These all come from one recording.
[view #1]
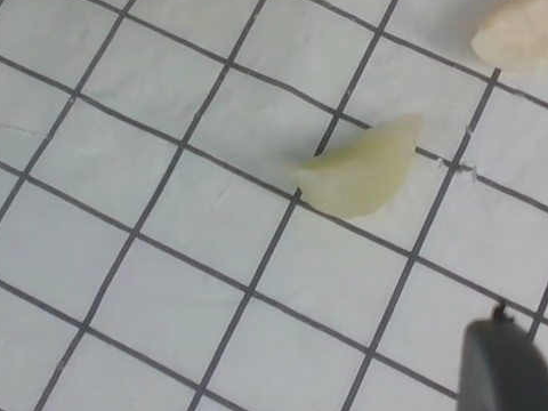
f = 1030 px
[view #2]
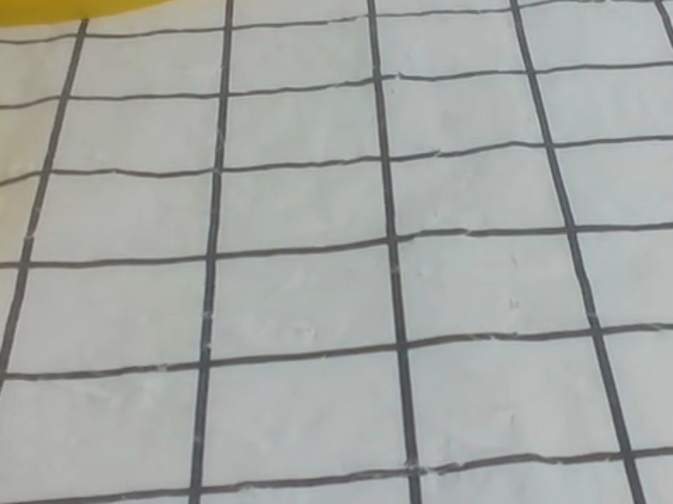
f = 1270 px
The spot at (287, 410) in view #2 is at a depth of 0.295 m.
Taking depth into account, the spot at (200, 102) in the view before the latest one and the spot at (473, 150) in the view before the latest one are 0.106 m apart.
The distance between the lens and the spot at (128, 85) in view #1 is 0.404 m.
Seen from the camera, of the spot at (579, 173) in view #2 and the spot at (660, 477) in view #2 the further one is the spot at (579, 173) in view #2.
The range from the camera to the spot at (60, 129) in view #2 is 0.394 m.
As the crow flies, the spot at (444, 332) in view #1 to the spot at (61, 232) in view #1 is 0.145 m.
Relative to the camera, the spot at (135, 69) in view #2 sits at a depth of 0.417 m.
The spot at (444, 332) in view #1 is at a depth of 0.382 m.
